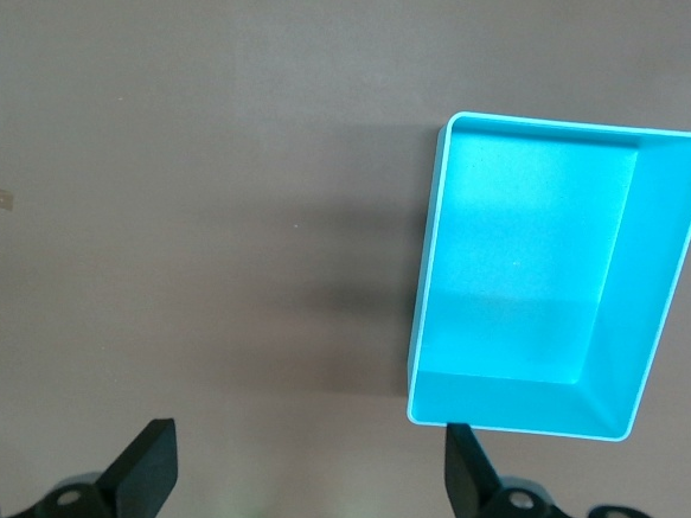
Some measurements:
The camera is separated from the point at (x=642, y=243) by 481 mm.
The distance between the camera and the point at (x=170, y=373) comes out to 593 mm.
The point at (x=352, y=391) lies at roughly 591 mm from the camera.
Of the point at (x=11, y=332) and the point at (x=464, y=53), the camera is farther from the point at (x=11, y=332).
